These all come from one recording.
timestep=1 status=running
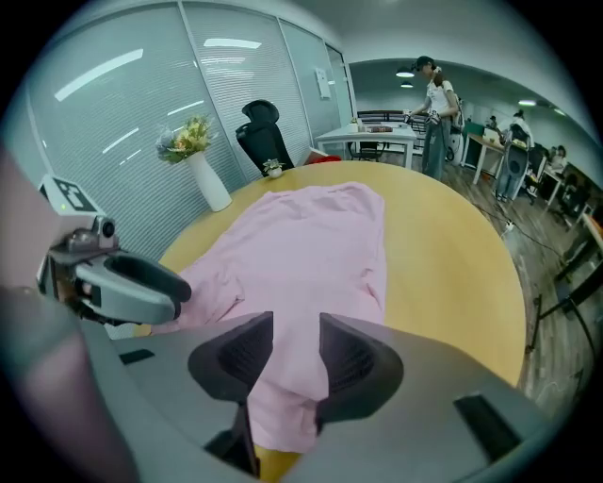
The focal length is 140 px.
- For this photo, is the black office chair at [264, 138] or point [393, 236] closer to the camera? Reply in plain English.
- Measured from the camera, the closer of the black office chair at [264, 138] and point [393, 236] is point [393, 236].
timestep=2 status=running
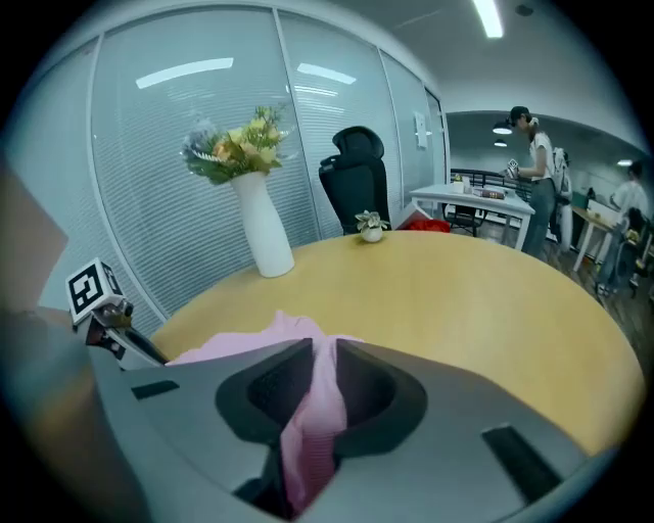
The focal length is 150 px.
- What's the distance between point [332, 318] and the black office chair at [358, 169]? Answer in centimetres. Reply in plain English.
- The Euclidean distance from point [332, 318] to the black office chair at [358, 169] measures 56.7 cm.
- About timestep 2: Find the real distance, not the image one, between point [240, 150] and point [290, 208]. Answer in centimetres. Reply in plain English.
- Measured in 3D, the distance from point [240, 150] to point [290, 208] is 67.2 cm.
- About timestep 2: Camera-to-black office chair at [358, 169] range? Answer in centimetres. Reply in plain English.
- The black office chair at [358, 169] appears at a camera distance of 53.9 cm.
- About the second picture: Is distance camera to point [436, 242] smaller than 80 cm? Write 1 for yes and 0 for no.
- 1
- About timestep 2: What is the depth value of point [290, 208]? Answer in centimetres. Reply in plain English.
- Relative to the camera, point [290, 208] sits at a depth of 87.0 cm.
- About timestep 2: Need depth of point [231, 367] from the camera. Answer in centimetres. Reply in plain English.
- The z-distance from the camera to point [231, 367] is 6.1 cm.
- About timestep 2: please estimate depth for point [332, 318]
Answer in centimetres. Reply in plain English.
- Along the camera's viewing axis, point [332, 318] is 22.1 cm out.
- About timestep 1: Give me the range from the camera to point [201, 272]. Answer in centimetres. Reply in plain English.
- The distance between the lens and point [201, 272] is 26.8 cm.
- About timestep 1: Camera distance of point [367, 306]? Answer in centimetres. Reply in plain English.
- By my estimate, point [367, 306] is 15.2 cm from the camera.
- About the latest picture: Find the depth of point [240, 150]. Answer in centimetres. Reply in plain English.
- Point [240, 150] lies at roughly 21.3 cm from the camera.
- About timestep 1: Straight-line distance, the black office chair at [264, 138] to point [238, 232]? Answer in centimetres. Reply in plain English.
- The direct distance between the black office chair at [264, 138] and point [238, 232] works out to 68.3 cm.
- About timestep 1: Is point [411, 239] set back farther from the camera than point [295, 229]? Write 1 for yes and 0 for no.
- 0
